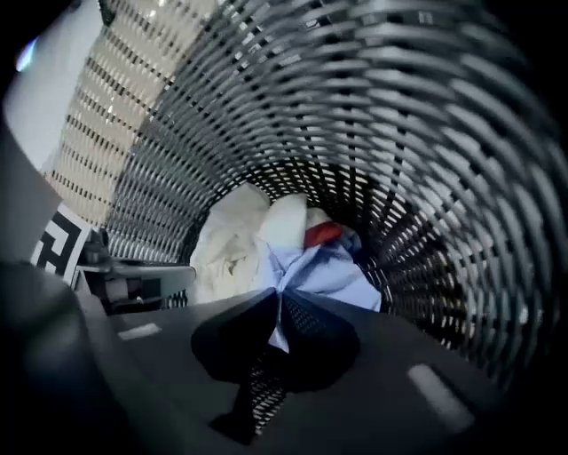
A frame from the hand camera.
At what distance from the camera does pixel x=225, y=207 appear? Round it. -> It's 8 inches away.
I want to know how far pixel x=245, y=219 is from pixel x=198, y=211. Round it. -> I'd say 4 inches.
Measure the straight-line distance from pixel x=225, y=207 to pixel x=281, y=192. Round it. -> Approximately 3 inches.
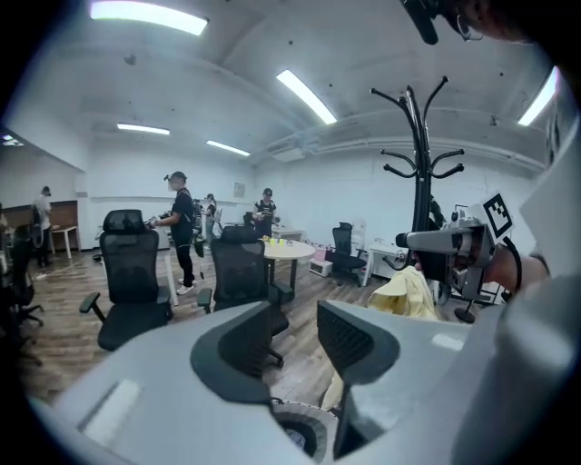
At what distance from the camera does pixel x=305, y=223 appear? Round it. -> It's 146 inches away.
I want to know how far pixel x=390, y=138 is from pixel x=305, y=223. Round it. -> I'd say 107 inches.
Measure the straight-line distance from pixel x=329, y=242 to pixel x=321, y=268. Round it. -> Approximately 34 inches.
